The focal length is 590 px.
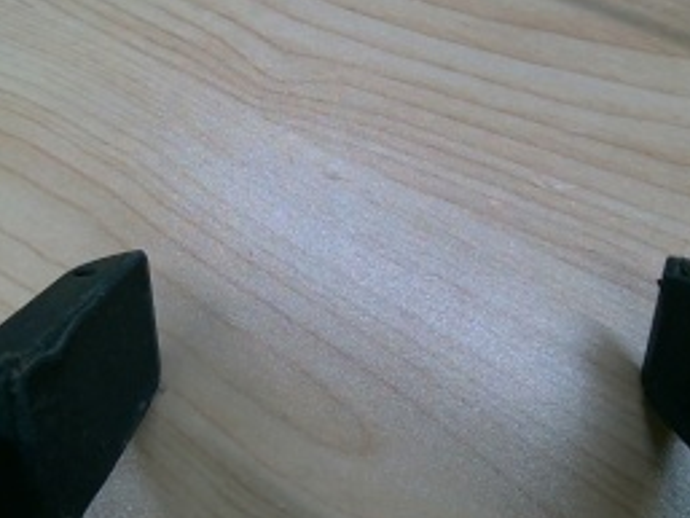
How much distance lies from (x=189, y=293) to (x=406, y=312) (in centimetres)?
4.0

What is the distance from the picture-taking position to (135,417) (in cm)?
9.1

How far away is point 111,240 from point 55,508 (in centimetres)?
5.9

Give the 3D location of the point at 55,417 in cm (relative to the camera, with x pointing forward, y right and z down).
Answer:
(6.5, -3.2, 1.8)

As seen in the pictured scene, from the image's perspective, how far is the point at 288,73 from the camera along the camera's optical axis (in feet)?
0.434

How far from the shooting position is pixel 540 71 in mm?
132

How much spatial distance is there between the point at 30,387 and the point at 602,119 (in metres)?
0.118

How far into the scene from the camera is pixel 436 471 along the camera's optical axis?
9.4 centimetres

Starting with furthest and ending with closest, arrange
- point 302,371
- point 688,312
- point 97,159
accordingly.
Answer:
point 97,159, point 302,371, point 688,312

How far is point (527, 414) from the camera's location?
0.097 m

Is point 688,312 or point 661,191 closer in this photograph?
point 688,312

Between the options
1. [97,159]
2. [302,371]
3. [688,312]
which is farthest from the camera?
[97,159]

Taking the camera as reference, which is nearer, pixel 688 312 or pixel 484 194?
pixel 688 312

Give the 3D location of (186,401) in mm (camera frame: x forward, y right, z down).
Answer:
(99, -27, 24)

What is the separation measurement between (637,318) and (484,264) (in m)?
0.029

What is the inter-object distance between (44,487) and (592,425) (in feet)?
0.267

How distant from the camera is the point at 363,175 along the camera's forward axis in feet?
0.392

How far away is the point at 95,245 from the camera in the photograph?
0.113 m

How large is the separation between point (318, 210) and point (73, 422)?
6.2cm

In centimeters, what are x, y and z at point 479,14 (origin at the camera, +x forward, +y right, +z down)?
(14.0, 3.2, -5.9)

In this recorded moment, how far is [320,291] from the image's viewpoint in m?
0.108

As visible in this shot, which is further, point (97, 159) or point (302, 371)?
point (97, 159)

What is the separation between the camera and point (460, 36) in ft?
0.449
